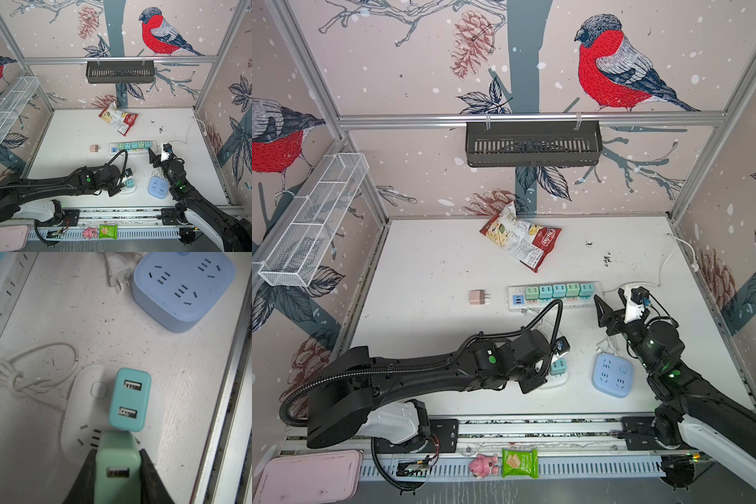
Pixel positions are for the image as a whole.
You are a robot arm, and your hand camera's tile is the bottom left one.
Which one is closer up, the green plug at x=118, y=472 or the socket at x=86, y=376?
green plug

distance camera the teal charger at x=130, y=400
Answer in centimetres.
9.8

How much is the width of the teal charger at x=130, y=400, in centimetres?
2.5

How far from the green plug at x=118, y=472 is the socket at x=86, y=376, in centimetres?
9.3

